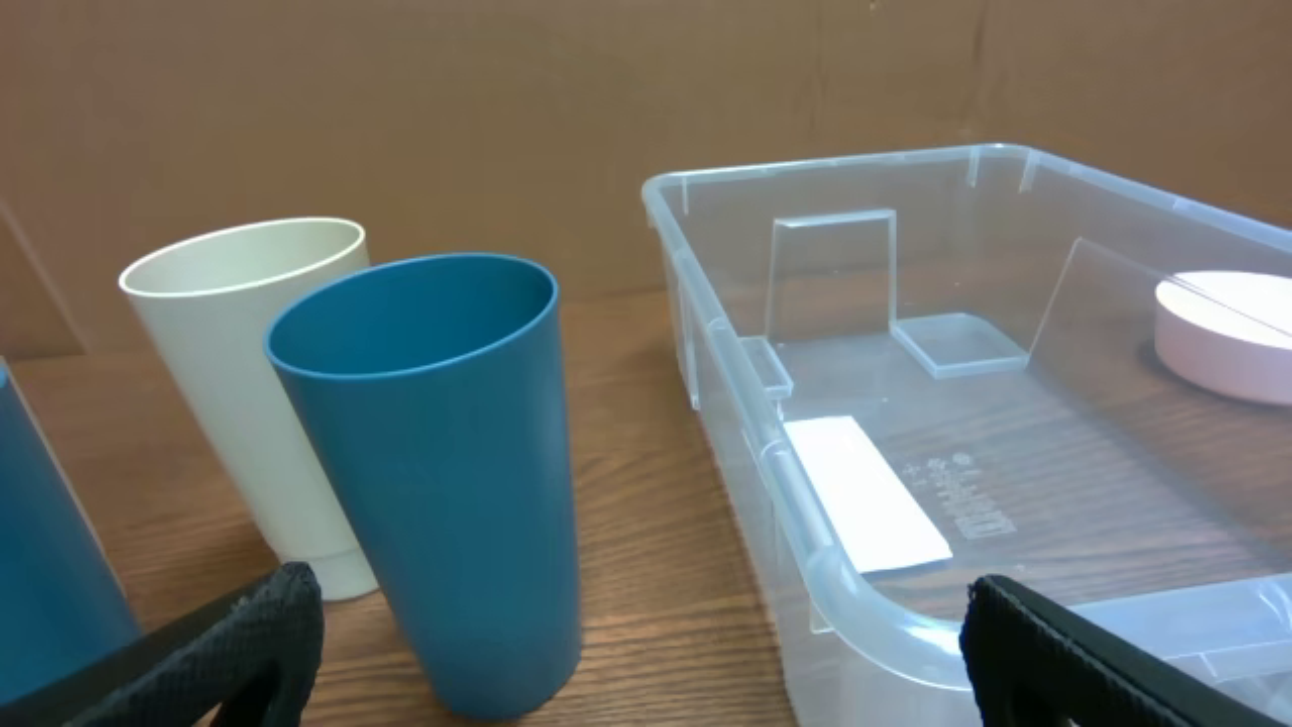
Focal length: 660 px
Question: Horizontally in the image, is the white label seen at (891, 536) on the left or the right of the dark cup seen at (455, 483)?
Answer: Right

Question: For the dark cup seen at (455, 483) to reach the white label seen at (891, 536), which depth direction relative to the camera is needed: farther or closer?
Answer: Farther

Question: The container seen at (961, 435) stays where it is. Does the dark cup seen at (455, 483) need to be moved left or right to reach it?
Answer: Right

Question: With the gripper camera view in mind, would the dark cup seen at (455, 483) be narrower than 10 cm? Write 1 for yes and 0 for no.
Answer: 1

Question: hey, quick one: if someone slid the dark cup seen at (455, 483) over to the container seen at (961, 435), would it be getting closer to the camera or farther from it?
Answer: Farther

